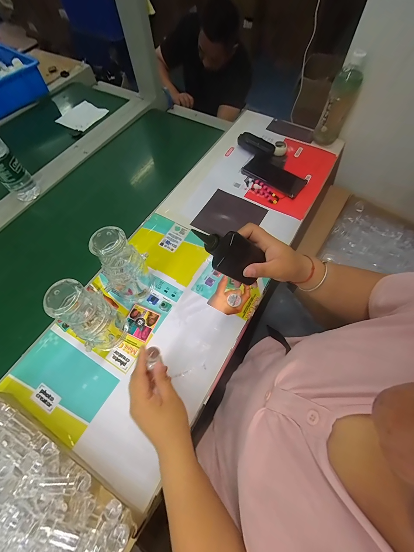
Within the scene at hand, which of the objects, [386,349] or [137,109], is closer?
[386,349]

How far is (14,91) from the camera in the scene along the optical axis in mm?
810

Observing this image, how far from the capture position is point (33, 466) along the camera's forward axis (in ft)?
1.087

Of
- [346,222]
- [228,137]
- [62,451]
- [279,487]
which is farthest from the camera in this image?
[346,222]

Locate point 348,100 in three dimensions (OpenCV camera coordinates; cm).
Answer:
(36.1, -44.9, 61.1)

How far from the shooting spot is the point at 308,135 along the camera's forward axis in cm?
74.0

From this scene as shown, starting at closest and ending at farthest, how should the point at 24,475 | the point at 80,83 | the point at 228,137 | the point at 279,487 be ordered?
the point at 279,487
the point at 24,475
the point at 228,137
the point at 80,83

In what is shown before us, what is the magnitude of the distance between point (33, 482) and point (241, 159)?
786 mm

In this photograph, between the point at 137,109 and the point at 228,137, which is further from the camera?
the point at 137,109

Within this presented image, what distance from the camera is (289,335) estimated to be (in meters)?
0.548

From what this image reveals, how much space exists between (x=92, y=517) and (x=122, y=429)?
0.349ft

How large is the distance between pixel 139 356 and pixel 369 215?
2.772ft

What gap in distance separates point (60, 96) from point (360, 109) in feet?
3.460

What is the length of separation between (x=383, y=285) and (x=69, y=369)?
0.542m

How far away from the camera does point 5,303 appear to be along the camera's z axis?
53.8cm

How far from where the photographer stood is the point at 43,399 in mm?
415

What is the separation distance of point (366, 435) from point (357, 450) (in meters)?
0.016

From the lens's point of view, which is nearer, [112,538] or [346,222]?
[112,538]

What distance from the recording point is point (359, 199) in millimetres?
777

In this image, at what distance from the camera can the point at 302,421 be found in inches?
10.44

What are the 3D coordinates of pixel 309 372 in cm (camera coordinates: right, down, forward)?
(12.8, 12.0, 29.8)

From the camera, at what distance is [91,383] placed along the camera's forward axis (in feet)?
1.401

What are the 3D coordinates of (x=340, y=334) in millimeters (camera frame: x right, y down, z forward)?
(176, 77, 315)
